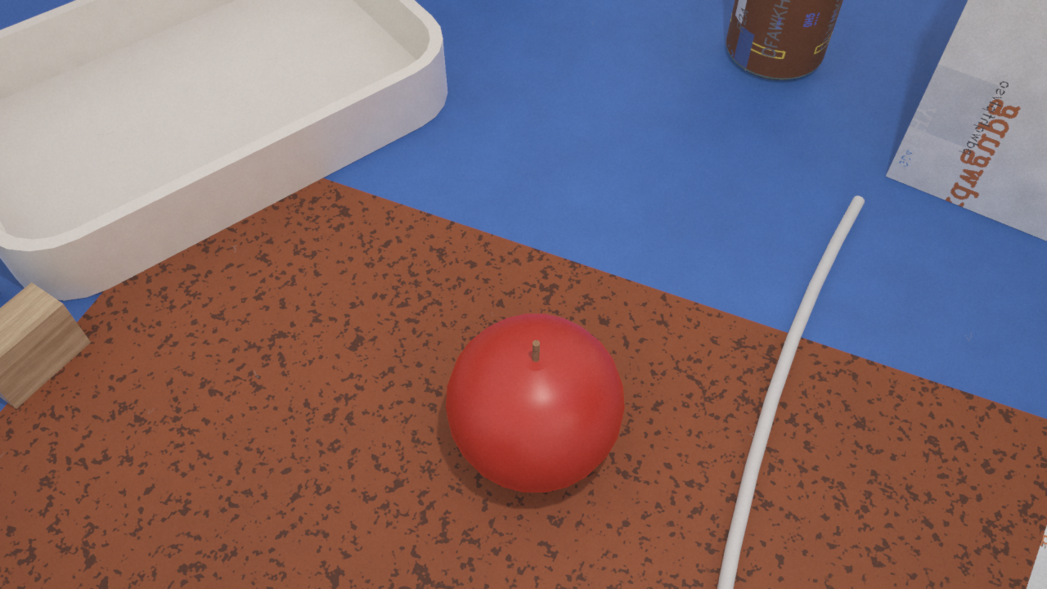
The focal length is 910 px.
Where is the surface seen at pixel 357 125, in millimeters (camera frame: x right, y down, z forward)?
(-80, -81, 436)

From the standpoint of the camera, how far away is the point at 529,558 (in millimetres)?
335

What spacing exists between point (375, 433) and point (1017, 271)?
0.294m

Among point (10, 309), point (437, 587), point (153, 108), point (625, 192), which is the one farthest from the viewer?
point (153, 108)

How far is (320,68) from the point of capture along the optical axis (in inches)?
19.18

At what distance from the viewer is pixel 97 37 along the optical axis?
48.4 centimetres

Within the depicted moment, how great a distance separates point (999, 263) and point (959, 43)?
10.4 cm

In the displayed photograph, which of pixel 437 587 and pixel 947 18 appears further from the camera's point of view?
pixel 947 18

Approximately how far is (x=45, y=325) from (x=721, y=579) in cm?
27.9

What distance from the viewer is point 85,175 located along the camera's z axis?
0.442 metres

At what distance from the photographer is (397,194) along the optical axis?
440 mm

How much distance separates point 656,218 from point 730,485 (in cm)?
13.7

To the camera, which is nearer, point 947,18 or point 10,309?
point 10,309

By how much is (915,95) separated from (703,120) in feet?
0.379

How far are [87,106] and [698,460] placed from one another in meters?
0.354

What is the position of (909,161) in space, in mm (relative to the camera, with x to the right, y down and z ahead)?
(183, -63, 432)

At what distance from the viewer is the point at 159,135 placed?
18.03 inches

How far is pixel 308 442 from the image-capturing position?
36.2 cm

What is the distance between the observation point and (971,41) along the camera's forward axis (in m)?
0.374

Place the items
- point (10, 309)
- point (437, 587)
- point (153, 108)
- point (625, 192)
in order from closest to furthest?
point (437, 587), point (10, 309), point (625, 192), point (153, 108)

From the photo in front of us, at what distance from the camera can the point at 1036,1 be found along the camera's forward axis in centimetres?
34.9

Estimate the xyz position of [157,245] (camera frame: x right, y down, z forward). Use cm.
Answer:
(-16.4, -2.2, 40.7)
